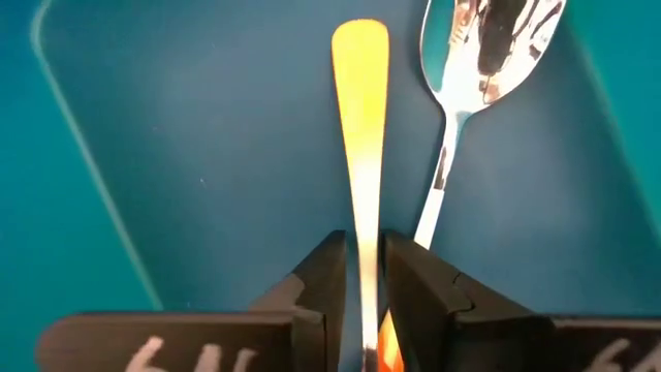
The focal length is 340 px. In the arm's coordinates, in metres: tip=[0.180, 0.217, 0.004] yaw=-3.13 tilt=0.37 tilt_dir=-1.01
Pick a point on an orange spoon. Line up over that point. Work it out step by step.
Orange spoon: at (360, 124)
Going straight down, the gripper lands at: (366, 244)
Offset right in the image ≈ -0.003 m
Offset up in the image ≈ 0.038 m
Image right, in the arm's axes = (cos(yaw), sin(yaw)) = (cos(-3.13), sin(-3.13)) = (-1.000, -0.012)
Image up, in the arm's axes = (-sin(yaw), cos(yaw)) = (0.012, -1.000)
Move = offset right · image right + offset up · image up = -0.003 · (-1.000, -0.012) + 0.038 · (0.012, -1.000) = (0.003, -0.038) m
New position = tip + move = (0.180, 0.217) + (0.003, -0.038) = (0.183, 0.179) m
Length of the move = √(0.003² + (-0.038)²) = 0.038 m
Lined up before moving (within 0.02 m)? 0.038 ≥ 0.02, so no
